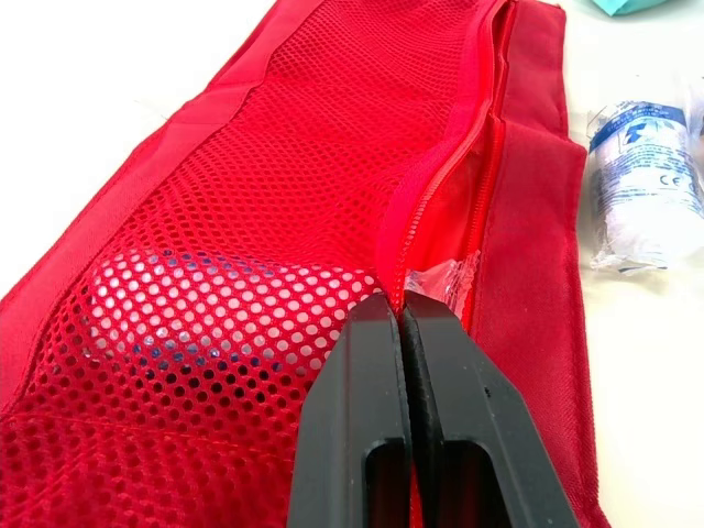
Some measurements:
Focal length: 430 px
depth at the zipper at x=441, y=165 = 13 centimeters
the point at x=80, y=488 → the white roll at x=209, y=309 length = 4 centimeters
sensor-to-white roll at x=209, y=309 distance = 10 centimeters
